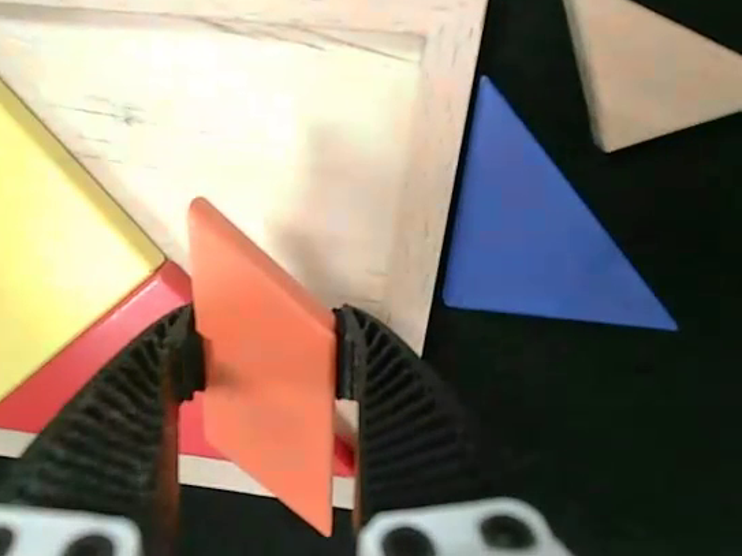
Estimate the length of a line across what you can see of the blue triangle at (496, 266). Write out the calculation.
Actual span: about 3.5 cm
Opposite edges: (447, 304), (581, 201)
Apparent span = sqrt((581 - 447)^2 + (304 - 201)^2) = 169 px
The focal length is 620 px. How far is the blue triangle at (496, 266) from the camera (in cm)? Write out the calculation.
Distance from the camera = focal length * actual span / apparent span = 620 * 3.5 / 169 = 12.8 cm
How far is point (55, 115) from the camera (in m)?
0.139
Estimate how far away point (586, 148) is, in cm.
12.7
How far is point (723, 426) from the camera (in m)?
0.145
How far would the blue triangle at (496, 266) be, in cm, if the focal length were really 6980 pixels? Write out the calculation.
Distance from the camera = focal length * actual span / apparent span = 6980 * 3.5 / 169 = 144.6 cm
